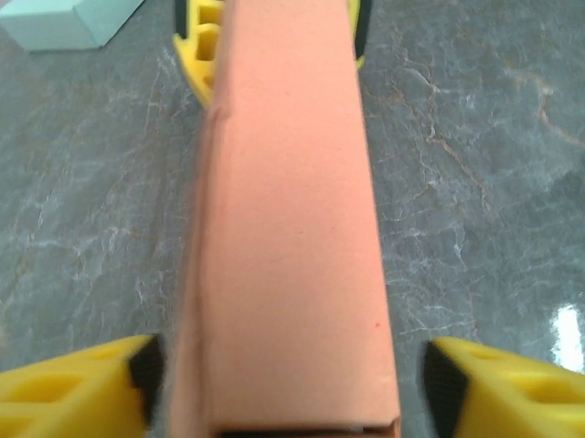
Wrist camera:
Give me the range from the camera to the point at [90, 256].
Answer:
About 21.8 cm
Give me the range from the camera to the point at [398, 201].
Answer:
About 20.1 cm
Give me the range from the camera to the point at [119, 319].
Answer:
About 19.0 cm
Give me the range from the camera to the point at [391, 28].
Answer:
About 29.5 cm
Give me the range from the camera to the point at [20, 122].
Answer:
About 31.8 cm
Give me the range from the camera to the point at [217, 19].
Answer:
About 15.6 cm
